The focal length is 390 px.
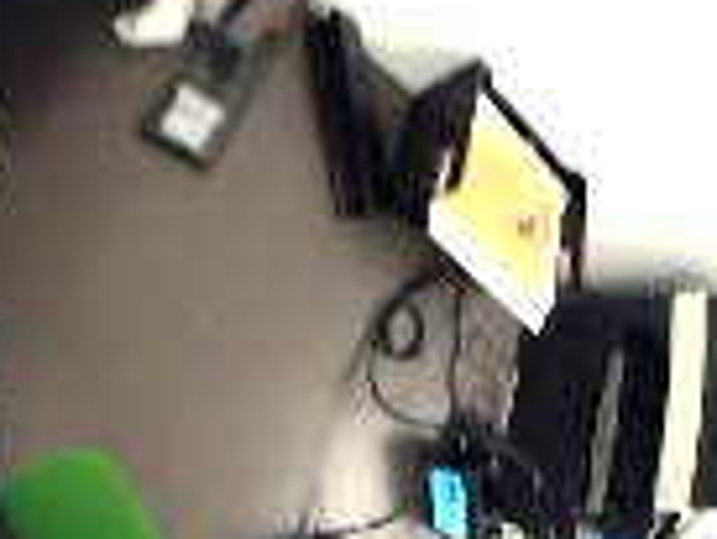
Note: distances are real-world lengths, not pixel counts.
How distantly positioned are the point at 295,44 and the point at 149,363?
1.427 feet

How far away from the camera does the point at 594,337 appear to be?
94.0 cm

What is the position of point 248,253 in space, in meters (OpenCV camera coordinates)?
(-0.122, -0.017, 0.434)

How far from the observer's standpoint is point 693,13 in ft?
0.97

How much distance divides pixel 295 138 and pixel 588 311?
3.075 feet

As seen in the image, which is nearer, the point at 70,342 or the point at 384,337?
the point at 70,342

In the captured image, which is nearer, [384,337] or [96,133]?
[96,133]

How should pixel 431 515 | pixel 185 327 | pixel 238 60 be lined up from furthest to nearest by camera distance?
pixel 431 515 > pixel 185 327 > pixel 238 60

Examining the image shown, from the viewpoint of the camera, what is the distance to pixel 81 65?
0.34 metres

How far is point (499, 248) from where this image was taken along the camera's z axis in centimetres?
53.7

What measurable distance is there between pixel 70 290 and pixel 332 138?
0.35 meters

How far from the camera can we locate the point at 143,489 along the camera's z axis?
334 millimetres

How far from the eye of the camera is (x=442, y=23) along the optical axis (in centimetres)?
46.4

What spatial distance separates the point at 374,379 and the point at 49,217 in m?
0.39

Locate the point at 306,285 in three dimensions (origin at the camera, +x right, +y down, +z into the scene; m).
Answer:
(-0.063, 0.019, 0.472)

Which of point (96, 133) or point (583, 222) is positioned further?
point (583, 222)

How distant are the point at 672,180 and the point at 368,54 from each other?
0.57m

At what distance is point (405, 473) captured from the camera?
0.52 metres

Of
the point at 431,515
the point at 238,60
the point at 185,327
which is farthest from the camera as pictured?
the point at 431,515

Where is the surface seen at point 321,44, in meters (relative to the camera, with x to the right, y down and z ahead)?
(-0.057, -0.313, 0.507)

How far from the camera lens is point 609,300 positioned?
3.413 feet

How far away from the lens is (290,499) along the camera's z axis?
421 millimetres

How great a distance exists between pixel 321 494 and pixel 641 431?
0.86 m
